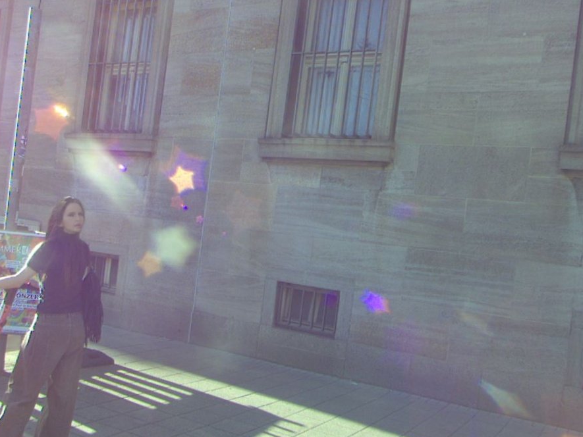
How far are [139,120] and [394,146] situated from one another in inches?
145

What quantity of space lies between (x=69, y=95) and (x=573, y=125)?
6905mm

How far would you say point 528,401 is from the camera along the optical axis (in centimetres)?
634

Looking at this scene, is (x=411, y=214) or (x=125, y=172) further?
(x=125, y=172)

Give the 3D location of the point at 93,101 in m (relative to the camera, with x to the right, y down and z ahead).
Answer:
(-2.90, -1.63, 9.38)

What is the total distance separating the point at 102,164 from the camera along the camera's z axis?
924 cm

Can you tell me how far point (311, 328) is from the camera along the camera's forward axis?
7535mm

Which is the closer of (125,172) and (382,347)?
(382,347)

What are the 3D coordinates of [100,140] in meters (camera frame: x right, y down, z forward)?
(-2.73, -1.06, 9.14)

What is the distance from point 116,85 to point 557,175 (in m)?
6.27

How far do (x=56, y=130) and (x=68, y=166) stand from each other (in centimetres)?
61

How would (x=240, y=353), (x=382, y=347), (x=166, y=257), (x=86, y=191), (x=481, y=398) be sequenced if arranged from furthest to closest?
(x=86, y=191) → (x=166, y=257) → (x=240, y=353) → (x=382, y=347) → (x=481, y=398)

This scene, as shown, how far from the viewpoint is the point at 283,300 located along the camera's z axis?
7822 millimetres

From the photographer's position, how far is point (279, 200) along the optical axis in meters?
7.85

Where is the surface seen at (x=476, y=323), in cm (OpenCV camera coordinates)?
(186, 103, 667)

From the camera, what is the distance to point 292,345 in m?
7.55

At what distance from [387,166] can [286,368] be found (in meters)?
2.48

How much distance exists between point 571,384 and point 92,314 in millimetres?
4554

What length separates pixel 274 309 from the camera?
7759 millimetres

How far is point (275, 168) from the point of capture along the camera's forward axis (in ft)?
26.0

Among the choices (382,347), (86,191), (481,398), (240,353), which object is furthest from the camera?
(86,191)

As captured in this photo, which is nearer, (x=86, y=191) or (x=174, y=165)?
(x=174, y=165)

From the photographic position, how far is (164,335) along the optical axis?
8390 millimetres
